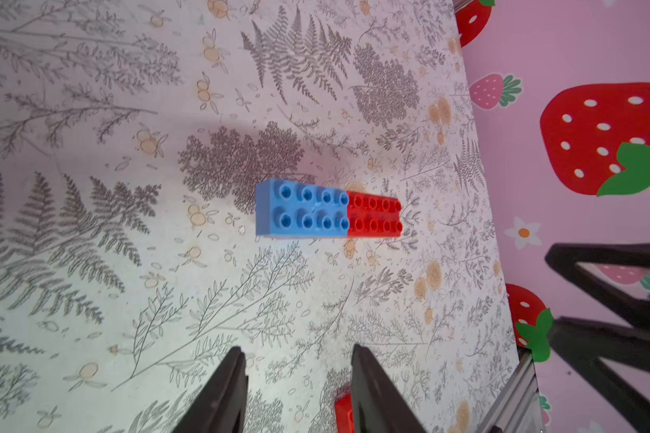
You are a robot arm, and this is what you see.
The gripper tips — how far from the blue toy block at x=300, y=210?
It's 8.5 cm.
